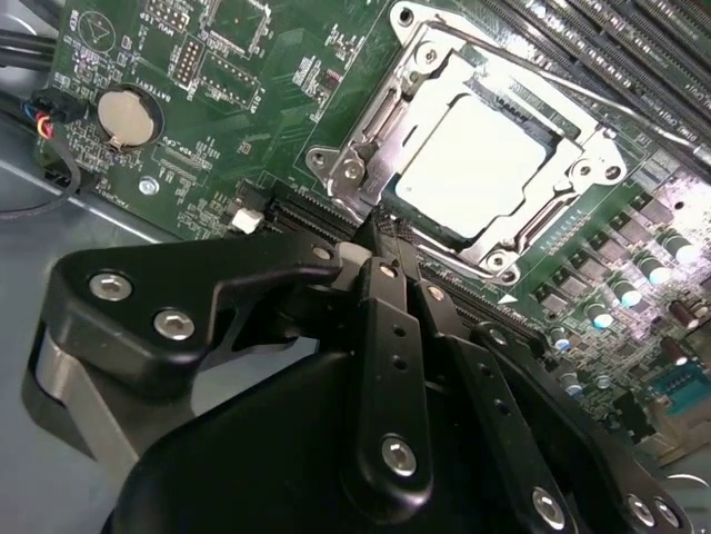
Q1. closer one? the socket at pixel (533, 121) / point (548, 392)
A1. point (548, 392)

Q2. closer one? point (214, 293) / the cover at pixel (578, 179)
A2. point (214, 293)

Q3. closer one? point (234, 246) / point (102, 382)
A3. point (102, 382)

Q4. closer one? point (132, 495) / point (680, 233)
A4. point (132, 495)

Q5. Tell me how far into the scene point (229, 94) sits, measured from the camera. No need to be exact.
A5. ~16 cm

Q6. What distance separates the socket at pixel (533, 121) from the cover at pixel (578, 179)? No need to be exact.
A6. ~3 cm

